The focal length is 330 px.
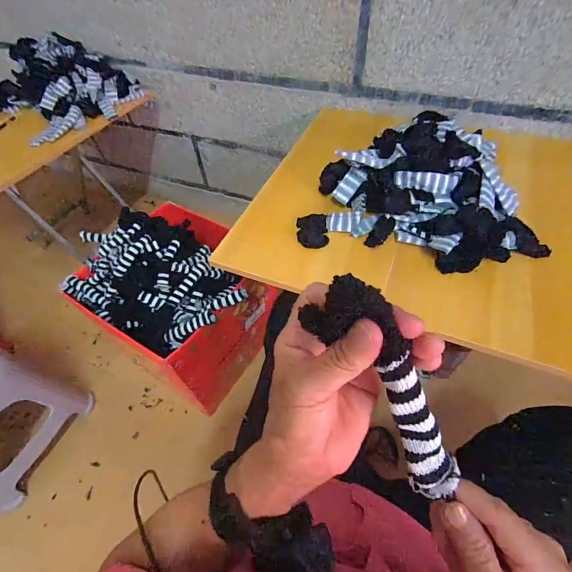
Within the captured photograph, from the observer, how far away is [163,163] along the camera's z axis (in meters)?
1.472

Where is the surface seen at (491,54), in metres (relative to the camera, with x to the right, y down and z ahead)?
(0.451, -0.509, 0.720)

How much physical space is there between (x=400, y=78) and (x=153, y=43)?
2.541 feet

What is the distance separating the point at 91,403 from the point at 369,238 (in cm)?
93.3

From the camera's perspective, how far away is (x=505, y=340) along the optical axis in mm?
448

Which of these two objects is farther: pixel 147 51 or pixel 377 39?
pixel 147 51

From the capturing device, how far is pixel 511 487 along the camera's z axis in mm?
538

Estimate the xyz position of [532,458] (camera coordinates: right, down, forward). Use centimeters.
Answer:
(39.3, 27.4, 52.1)

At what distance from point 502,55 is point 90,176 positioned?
4.779 feet

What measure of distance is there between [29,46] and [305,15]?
905mm

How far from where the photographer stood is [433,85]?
0.800 metres

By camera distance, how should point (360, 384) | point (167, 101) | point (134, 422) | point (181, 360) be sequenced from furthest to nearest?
1. point (167, 101)
2. point (134, 422)
3. point (181, 360)
4. point (360, 384)

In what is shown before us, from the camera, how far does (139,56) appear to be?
1.087 m

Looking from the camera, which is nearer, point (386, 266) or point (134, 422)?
point (386, 266)

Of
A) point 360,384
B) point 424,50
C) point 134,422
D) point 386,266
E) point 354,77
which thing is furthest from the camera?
point 134,422

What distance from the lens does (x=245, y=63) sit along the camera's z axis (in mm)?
956

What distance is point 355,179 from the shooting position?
621 mm

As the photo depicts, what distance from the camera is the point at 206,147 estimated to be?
1248mm

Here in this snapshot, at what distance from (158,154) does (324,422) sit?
1.530 m

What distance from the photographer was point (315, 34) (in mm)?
827

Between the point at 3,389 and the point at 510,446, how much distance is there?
1.036m

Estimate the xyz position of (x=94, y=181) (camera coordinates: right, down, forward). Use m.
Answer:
(-0.820, -0.449, 1.400)
